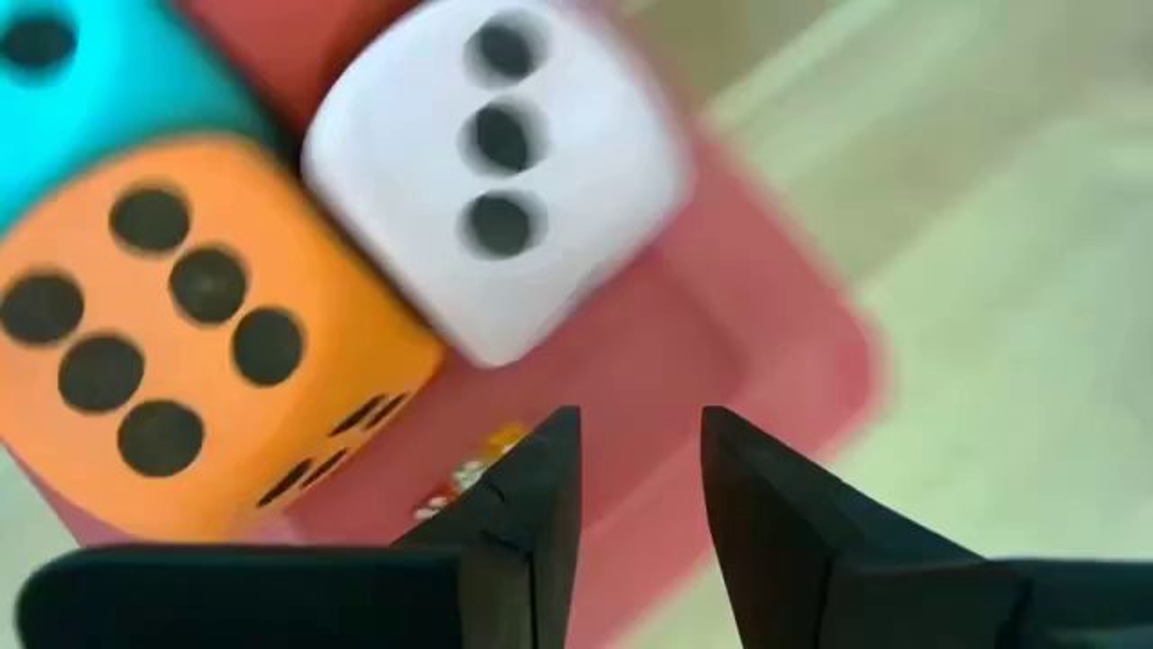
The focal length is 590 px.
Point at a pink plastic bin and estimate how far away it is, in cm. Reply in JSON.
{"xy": [723, 325], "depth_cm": 21.6}
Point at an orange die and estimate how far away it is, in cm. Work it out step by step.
Location: (218, 352)
Endpoints: (36, 473), (319, 216)
Size in pixels = sqrt((319 - 36)^2 + (473 - 216)^2) = 382 px
Actual size ≈ 7.6 cm
Depth = focal length * actual size / size in pixels = 590 * 7.6 / 382 = 11.7 cm
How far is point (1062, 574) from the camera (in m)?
0.04
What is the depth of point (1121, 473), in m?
0.23
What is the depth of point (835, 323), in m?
0.22
